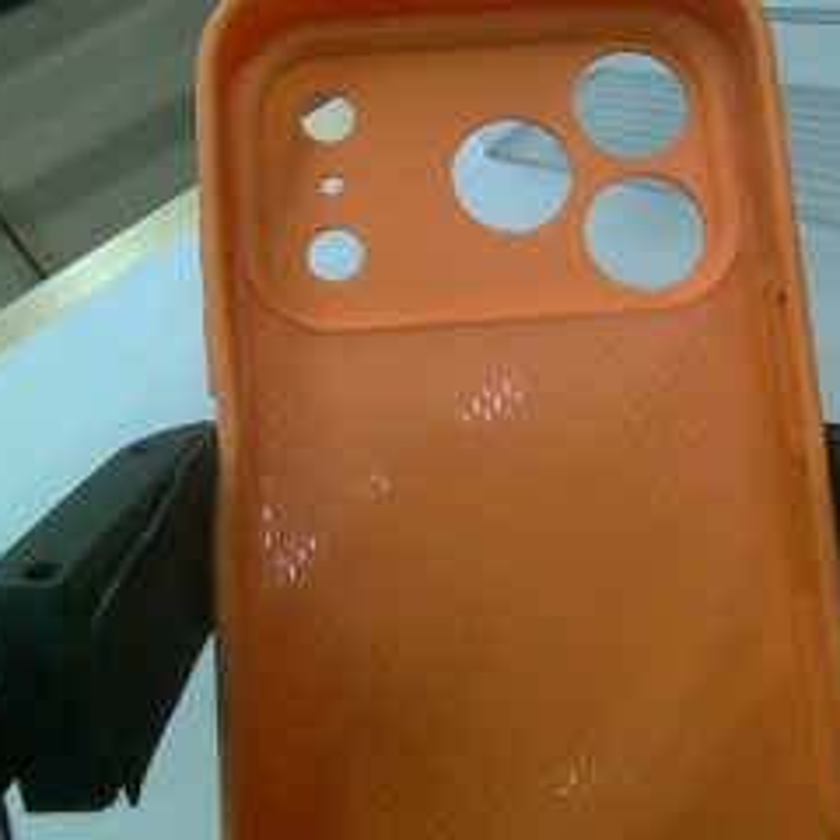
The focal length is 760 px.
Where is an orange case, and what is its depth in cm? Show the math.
Pixel: (530, 635)
Edges: (223, 430), (818, 409)
Size in pixels = sqrt((818 - 223)^2 + (430 - 409)^2) = 595 px
True size ≈ 6.5 cm
Distance = focal length * true size / size in pixels = 760 * 6.5 / 595 = 8.3 cm
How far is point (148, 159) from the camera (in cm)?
145.4
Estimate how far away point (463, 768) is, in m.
0.083
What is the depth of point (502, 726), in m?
0.084
